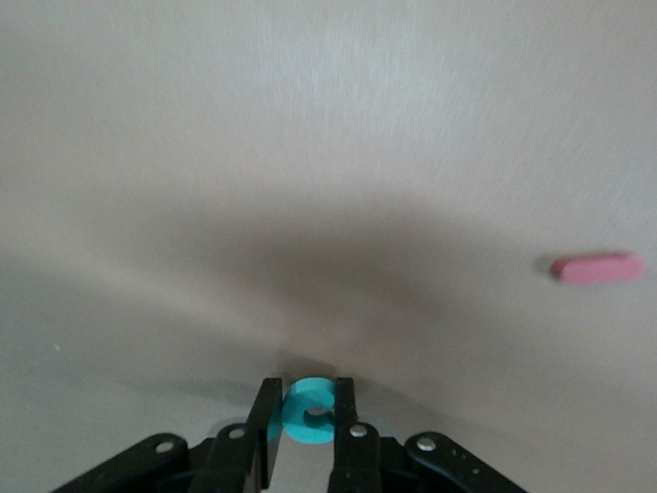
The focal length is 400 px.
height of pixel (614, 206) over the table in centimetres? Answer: 0.0
